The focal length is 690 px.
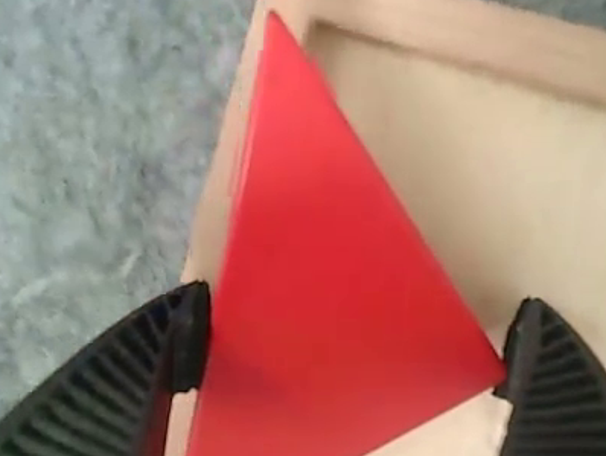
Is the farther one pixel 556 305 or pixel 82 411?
pixel 556 305

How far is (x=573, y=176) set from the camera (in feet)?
0.394

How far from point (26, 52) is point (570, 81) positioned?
97 millimetres

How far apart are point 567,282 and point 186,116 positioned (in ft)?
0.242

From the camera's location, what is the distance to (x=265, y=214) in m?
0.109

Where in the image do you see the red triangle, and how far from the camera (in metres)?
(325, 273), 0.112 metres

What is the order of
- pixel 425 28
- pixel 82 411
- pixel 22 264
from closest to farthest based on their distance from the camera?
pixel 82 411, pixel 425 28, pixel 22 264

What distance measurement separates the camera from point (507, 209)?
0.123 m

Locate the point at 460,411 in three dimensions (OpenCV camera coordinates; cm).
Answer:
(2.9, 3.3, 13.2)

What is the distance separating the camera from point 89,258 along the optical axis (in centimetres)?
13.7

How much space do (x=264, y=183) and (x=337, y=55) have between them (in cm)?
2.9

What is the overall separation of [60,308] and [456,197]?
8.1 cm

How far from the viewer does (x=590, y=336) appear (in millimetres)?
126

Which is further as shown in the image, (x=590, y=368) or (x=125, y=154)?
(x=125, y=154)

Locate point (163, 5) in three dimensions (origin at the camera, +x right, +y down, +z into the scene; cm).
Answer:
(-2.5, -4.1, 12.3)

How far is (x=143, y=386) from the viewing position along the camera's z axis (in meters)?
0.097

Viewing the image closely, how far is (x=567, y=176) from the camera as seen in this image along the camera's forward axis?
120 mm

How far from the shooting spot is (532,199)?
0.122 m
